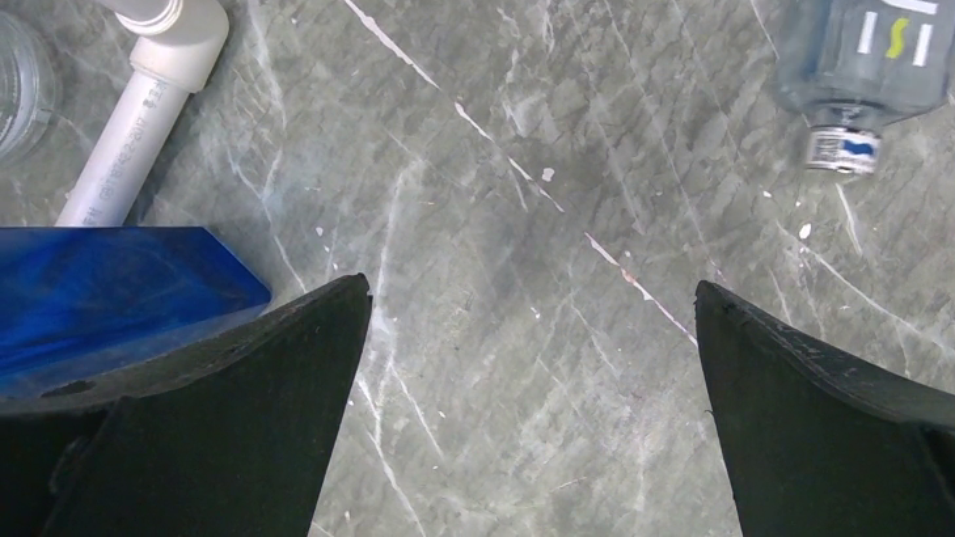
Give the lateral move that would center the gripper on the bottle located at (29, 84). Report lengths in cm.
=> Left by 27.6 centimeters
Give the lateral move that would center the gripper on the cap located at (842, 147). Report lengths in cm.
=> Right by 15.4 centimeters
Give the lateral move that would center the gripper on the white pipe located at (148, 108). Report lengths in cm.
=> Left by 20.0 centimeters
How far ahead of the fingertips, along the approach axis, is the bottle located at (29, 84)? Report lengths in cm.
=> 16.4 centimeters
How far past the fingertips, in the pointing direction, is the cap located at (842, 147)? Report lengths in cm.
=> 13.6 centimeters
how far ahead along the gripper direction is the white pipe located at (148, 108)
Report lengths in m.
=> 0.141 meters
